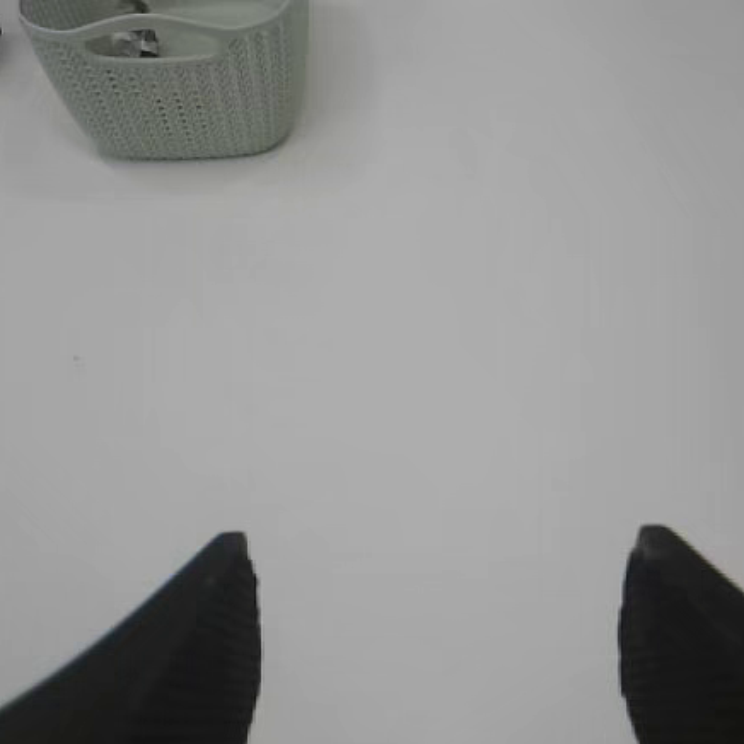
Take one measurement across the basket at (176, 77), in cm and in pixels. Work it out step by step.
Actual span ≈ 13.9 cm
Edges: (50, 81), (304, 81)
Apparent span = 304 − 50 = 254 px
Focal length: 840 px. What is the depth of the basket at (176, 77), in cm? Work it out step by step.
Distance from the camera = focal length × actual span ÷ apparent span = 840 × 13.9 ÷ 254 = 46.0 cm
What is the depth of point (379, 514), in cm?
37.0
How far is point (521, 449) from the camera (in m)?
0.39
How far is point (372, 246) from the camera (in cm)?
47.3
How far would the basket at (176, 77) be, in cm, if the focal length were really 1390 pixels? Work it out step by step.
Distance from the camera = focal length × actual span ÷ apparent span = 1390 × 13.9 ÷ 254 = 76.1 cm
